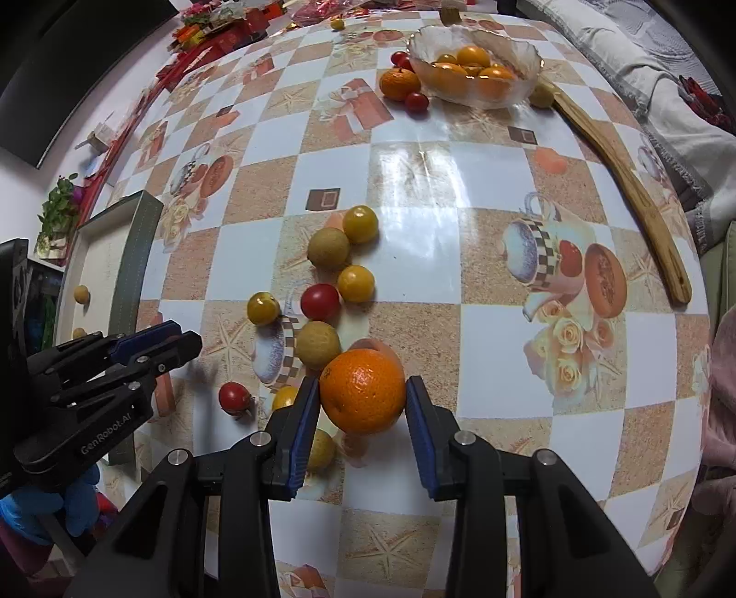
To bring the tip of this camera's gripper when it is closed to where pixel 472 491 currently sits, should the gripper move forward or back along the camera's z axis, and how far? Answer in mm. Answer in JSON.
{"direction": "back", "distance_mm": 77}

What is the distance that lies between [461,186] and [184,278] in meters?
0.24

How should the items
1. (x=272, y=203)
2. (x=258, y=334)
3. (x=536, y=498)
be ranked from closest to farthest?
(x=536, y=498) < (x=258, y=334) < (x=272, y=203)

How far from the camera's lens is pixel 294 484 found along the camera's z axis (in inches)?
2.52

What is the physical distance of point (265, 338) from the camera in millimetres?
185

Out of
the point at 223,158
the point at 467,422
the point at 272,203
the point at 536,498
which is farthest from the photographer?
the point at 223,158

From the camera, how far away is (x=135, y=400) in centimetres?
9.4

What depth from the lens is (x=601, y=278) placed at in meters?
0.14

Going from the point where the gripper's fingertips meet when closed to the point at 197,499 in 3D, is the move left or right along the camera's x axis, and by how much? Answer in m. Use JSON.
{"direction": "left", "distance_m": 0.045}

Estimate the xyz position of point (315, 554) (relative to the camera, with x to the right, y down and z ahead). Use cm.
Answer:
(-3.2, 17.1, 14.5)

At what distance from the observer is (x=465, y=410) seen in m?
0.15

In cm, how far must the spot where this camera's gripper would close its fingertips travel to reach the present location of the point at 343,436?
5.0

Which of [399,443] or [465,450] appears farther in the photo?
[399,443]

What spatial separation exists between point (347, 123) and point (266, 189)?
9.4cm

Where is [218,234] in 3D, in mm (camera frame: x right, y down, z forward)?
(-123, -68, 216)

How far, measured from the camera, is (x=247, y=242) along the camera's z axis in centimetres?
20.5

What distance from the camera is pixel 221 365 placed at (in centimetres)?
18.9

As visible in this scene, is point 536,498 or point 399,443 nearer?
point 536,498

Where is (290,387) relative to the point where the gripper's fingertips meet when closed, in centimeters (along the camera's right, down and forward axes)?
(-4.3, 0.8, 3.4)

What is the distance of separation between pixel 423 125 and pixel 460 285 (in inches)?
5.66

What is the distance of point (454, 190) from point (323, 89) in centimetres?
19.5

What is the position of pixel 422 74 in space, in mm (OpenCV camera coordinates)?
(51, -200, 169)

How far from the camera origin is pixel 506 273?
0.16 meters

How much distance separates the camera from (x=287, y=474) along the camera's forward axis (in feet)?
0.21

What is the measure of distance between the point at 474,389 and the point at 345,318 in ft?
0.29

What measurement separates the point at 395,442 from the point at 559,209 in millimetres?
193

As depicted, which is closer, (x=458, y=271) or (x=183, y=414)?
(x=458, y=271)
